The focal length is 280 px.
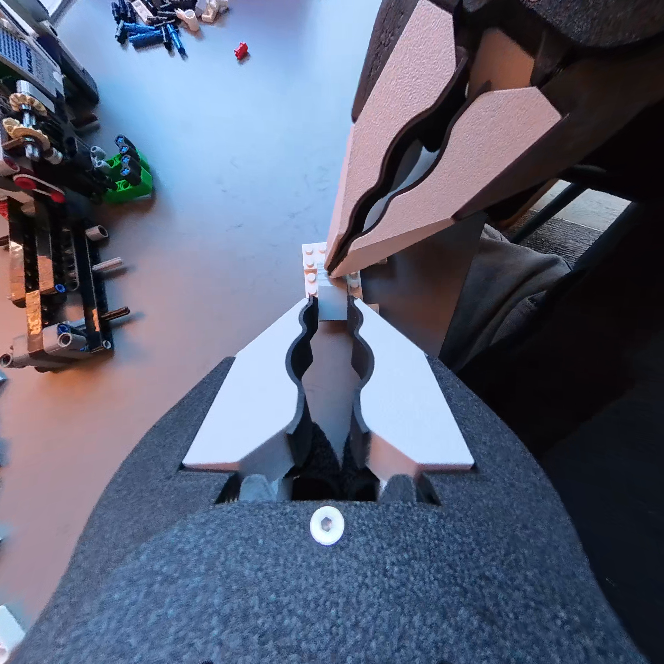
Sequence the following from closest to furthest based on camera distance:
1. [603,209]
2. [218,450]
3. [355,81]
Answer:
[218,450], [355,81], [603,209]

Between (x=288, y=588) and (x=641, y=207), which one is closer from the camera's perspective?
(x=288, y=588)

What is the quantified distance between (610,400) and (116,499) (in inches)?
7.88

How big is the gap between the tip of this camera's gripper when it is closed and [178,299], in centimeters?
9.3

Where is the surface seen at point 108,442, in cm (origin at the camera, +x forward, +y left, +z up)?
(15.2, 12.1, -6.0)

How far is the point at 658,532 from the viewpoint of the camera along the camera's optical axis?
0.103m

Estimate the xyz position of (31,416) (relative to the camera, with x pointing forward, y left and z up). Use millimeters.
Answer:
(156, 169, -48)

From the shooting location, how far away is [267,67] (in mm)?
199

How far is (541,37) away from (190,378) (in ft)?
0.655

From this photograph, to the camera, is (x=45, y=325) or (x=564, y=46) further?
(x=45, y=325)

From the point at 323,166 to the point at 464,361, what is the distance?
240 millimetres

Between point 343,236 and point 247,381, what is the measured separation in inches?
3.24

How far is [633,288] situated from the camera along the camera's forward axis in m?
0.166

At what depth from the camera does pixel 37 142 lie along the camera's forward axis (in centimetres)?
13.7

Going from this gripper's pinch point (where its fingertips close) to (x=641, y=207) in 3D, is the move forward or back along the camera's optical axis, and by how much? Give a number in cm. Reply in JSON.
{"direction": "forward", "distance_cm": 6.2}

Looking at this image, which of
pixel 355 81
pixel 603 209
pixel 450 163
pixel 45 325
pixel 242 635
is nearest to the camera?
pixel 242 635

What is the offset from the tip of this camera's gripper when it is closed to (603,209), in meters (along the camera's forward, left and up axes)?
(0.803, -0.932, 0.407)

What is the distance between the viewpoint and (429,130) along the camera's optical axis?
0.118 m

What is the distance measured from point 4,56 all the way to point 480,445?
0.878ft

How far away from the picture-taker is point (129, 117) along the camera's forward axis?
0.196 m

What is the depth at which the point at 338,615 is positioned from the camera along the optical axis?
0.132 feet

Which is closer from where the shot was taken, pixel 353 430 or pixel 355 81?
pixel 353 430

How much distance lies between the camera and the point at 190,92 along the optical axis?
0.198 m

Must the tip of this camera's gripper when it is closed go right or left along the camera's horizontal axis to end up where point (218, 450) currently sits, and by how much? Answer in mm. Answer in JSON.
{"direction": "left", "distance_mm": 27}

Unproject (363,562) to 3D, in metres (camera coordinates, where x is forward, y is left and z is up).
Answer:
(0.045, -0.005, -0.038)

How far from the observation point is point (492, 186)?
0.100 meters

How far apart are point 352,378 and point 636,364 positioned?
0.140 meters
